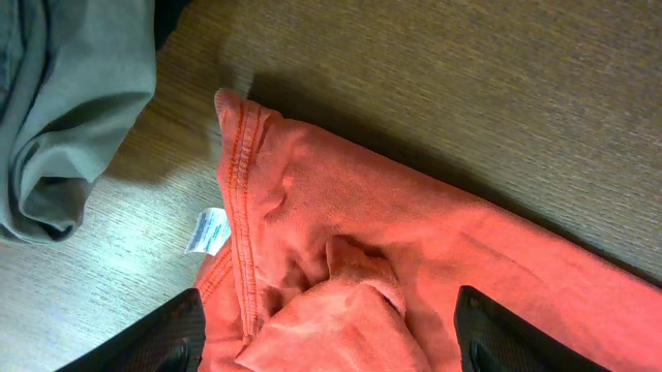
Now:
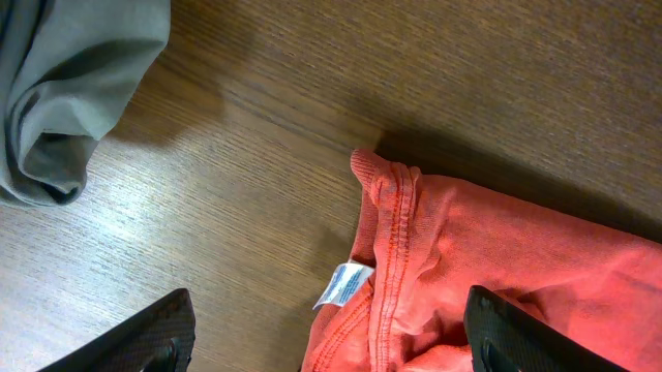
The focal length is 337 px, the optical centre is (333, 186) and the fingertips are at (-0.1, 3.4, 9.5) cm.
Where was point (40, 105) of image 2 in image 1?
[40, 154]
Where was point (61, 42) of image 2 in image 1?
[60, 99]
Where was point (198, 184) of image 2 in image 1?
[188, 218]
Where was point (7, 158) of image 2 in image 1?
[10, 201]
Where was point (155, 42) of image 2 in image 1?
[142, 94]
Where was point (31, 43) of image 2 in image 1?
[33, 102]
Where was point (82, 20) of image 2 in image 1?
[77, 79]
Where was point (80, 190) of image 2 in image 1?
[75, 227]
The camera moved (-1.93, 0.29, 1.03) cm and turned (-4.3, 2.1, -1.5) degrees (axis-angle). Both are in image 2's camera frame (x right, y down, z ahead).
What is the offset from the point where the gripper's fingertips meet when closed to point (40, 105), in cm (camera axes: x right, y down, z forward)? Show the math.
In image 1: (40, 154)
Lens distortion: small
Without the rotation = (40, 154) rotated by (4.3, -2.1, 1.5) degrees = (15, 119)
Shift in x = 15 - 40 = -25 px
Pixels from centre = 15 - 333 = -318 px
Depth = (focal length * move right - pixels from centre * move ahead) / shift = (337 * (-1.93) - (-318) * 1.03) / (-25) = (-650.41 - (-327.54)) / (-25) = -322.87 / (-25) = 12.9 cm
Right of the camera = (x - centre x) * depth / focal length = (40 - 333) * 12.9 / 337 = -11.2 cm
Down from the camera = (y - centre y) * depth / focal length = (105 - 186) * 12.9 / 337 = -3.1 cm
From the fingertips = (right, down, depth) - fingertips = (-11.2, -3.1, 12.9) - (-0.1, 3.4, 9.5) = (-11.1, -6.5, 3.4) cm
Would the fingertips close on that exact spot? no
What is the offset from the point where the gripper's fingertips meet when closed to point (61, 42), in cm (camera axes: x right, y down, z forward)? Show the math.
In image 1: (60, 99)
Lens distortion: small
Without the rotation = (60, 99) rotated by (4.3, -2.1, 1.5) degrees = (35, 60)
Shift in x = 35 - 61 = -26 px
Pixels from centre = 35 - 333 = -298 px
Depth = (focal length * move right - pixels from centre * move ahead) / shift = (337 * (-1.93) - (-298) * 1.03) / (-26) = (-650.41 - (-306.94)) / (-26) = -343.47 / (-26) = 13.2 cm
Right of the camera: about -10.8 cm
Down from the camera: about -5.7 cm
From the fingertips = (right, down, depth) - fingertips = (-10.8, -5.7, 13.2) - (-0.1, 3.4, 9.5) = (-10.7, -9.1, 3.7) cm
Would the fingertips close on that exact spot? no
